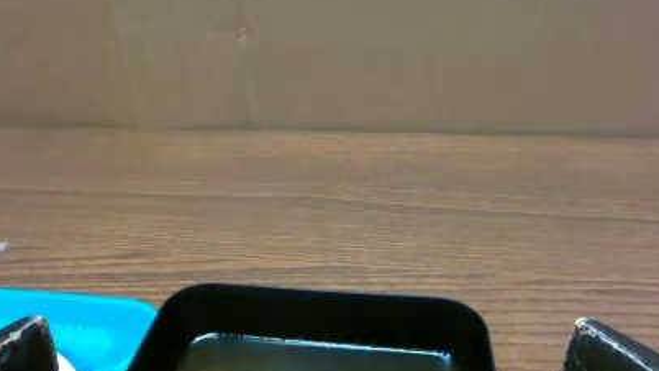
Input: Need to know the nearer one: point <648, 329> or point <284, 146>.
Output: point <648, 329>
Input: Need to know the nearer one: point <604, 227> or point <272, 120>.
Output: point <604, 227>
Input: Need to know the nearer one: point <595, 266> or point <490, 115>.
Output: point <595, 266>
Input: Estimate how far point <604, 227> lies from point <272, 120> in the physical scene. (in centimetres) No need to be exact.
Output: approx. 37 cm
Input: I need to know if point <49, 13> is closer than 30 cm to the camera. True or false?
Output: false
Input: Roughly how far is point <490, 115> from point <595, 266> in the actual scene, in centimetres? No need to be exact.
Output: approx. 25 cm
